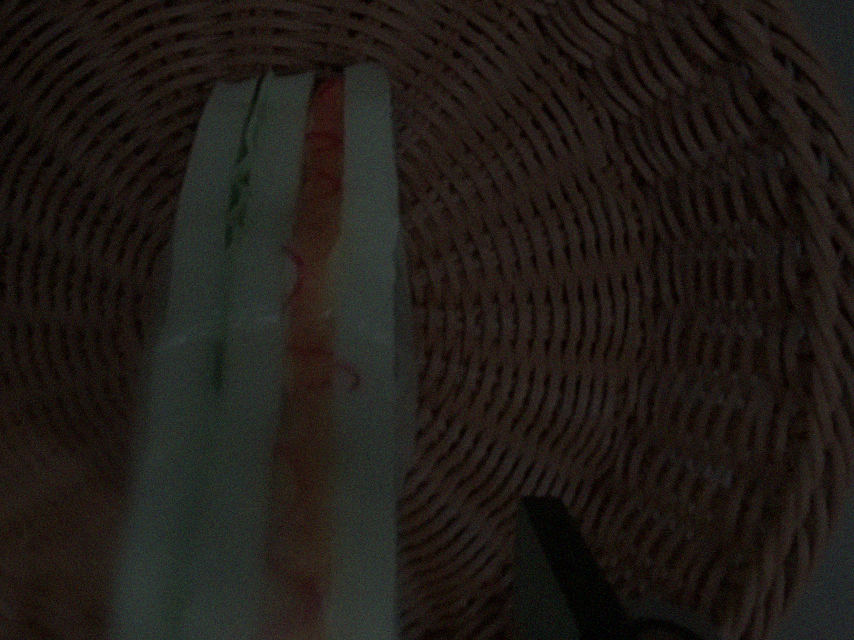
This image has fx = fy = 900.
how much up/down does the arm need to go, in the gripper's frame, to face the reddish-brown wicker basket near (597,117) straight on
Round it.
Up by 7 cm.
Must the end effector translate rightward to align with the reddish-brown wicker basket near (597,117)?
Yes.
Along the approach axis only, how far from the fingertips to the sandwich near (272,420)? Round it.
1 cm.
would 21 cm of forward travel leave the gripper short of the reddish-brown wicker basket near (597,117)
No.
